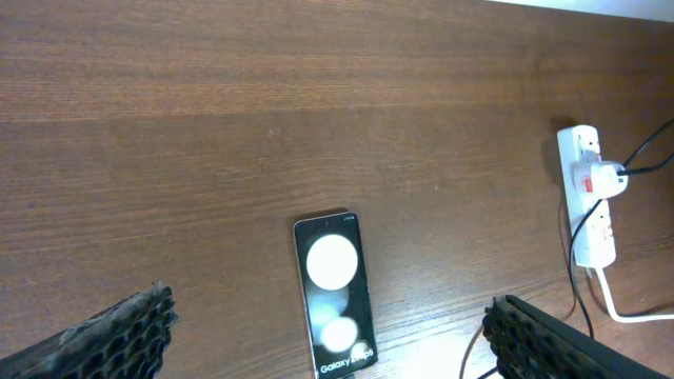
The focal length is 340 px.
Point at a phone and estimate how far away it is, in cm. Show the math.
Location: (331, 261)
Edge pixels: (304, 300), (368, 291)
Apparent size = √((368 - 304)² + (300 - 291)²) = 65 px
Physical size ≈ 6.9 cm
Distance from the camera = focal length · physical size / apparent size = 340 · 6.9 / 65 = 36.1 cm
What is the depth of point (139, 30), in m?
0.31
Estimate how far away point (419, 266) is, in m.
0.40
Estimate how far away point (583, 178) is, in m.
0.47
